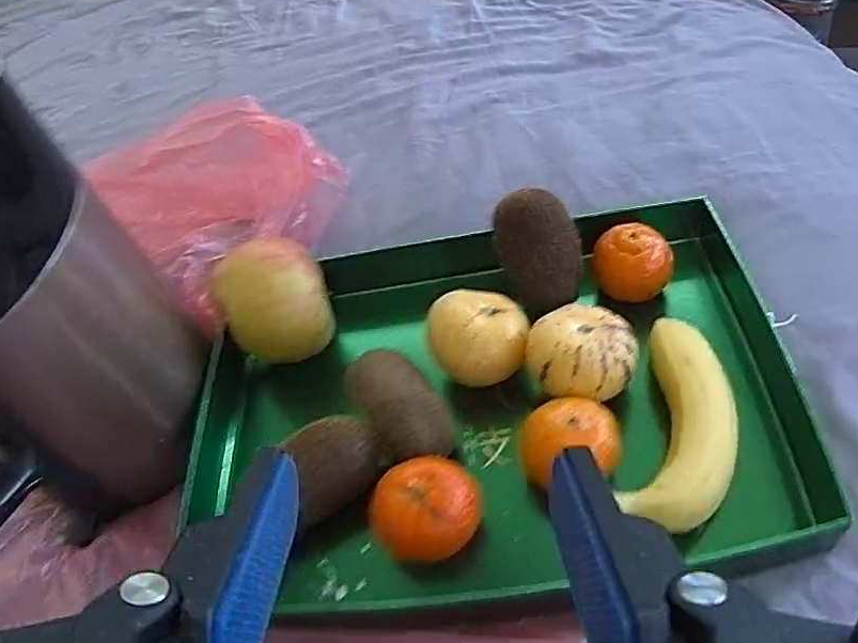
### After swapping the positions of the striped melon and the yellow-red apple in an editor, which side of the yellow-red apple is the striped melon on, right or left?
left

### If a sheet were pulled sideways across the picture so it covered the yellow-red apple before the striped melon, which side would it come from, left or right?
left

### Starting at the middle of the photo, does the path to the banana head away from or towards the right border?
towards

### If you covered the left half of this photo with your hand, would most of the banana still be visible?
yes

